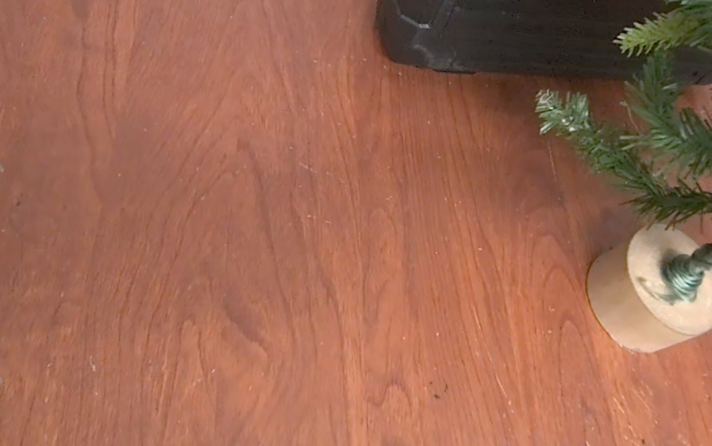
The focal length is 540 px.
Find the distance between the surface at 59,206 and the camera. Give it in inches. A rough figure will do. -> 13 inches
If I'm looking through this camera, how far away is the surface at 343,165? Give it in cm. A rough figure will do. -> 38 centimetres
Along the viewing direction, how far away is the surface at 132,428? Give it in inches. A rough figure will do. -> 12 inches
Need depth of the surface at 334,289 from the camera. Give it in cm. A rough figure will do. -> 35 centimetres
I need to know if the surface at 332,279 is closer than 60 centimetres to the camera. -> yes
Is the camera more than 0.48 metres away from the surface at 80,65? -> no
